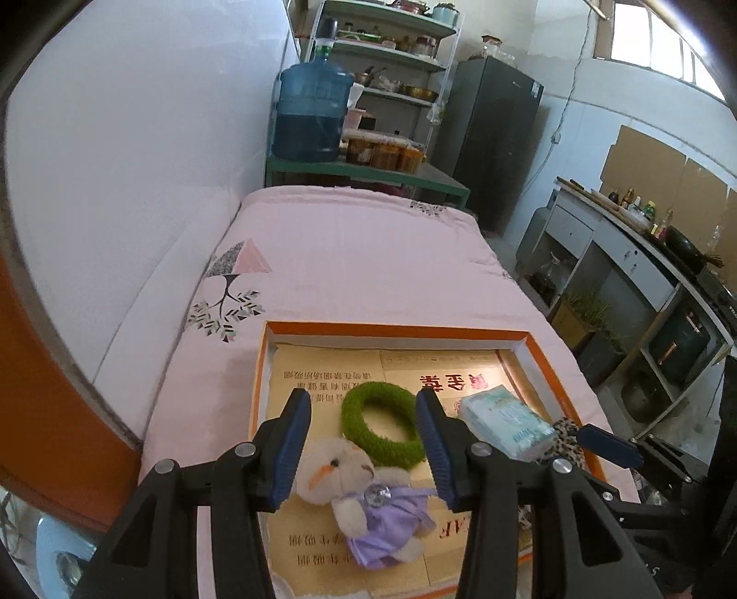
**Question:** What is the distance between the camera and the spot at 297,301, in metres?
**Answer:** roughly 0.310 m

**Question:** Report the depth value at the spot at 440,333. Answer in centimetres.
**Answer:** roughly 27.7 cm

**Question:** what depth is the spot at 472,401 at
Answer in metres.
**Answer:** roughly 0.216 m

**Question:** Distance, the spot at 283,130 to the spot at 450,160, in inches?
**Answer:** roughly 56.1 in

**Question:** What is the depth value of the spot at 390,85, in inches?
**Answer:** roughly 57.2 in

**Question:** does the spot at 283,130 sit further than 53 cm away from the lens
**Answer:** yes

